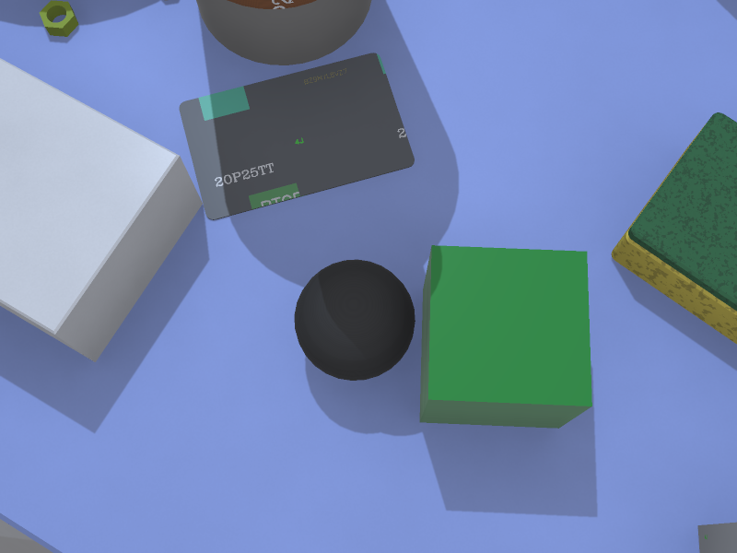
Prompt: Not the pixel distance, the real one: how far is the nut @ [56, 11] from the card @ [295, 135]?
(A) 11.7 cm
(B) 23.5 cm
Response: (A)

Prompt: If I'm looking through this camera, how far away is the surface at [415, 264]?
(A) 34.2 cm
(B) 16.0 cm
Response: (A)

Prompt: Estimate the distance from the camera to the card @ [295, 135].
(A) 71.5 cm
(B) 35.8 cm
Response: (B)

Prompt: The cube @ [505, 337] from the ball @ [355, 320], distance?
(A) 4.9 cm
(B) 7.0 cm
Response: (A)

